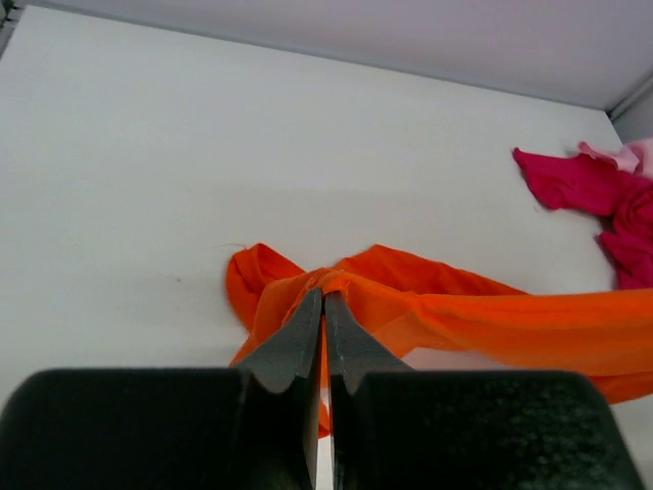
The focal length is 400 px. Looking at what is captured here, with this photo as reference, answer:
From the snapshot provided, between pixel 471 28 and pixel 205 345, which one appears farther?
pixel 471 28

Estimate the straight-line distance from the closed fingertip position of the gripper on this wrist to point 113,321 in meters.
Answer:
0.349

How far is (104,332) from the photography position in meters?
0.406

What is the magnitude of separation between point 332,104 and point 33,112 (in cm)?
41.7

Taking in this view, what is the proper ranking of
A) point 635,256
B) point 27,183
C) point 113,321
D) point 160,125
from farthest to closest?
point 635,256 → point 160,125 → point 27,183 → point 113,321

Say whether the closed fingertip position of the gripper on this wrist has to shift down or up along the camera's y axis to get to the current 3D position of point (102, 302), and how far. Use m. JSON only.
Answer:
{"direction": "down", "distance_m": 0.037}

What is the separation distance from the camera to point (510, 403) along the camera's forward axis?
0.032 meters

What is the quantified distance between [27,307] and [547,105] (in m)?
0.933

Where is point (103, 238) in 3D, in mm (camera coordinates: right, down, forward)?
(-256, -15, 452)

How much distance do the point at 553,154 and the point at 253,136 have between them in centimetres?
55.4

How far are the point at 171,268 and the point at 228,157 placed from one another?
0.181m

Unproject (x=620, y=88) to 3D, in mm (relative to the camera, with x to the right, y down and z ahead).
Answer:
(632, -353, 857)

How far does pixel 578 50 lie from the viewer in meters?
0.764

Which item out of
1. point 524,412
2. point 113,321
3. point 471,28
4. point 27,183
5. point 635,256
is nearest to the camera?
point 524,412

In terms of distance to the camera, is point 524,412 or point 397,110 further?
point 397,110

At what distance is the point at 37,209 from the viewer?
450mm

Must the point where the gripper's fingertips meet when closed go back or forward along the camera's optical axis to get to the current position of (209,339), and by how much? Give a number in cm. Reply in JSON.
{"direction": "forward", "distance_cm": 27.8}

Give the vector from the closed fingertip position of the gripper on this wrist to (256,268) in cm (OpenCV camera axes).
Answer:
(-8.0, 0.2, 30.1)

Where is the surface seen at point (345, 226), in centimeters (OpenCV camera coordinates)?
(2.2, -3.4, 54.2)

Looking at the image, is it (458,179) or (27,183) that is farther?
(458,179)

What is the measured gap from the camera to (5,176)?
0.460 metres

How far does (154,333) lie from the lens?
0.417 m

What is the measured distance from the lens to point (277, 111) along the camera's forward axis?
614mm

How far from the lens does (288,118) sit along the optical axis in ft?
2.010

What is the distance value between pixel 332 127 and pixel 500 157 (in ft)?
1.002

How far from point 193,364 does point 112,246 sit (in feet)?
0.543

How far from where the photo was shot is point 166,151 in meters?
0.529
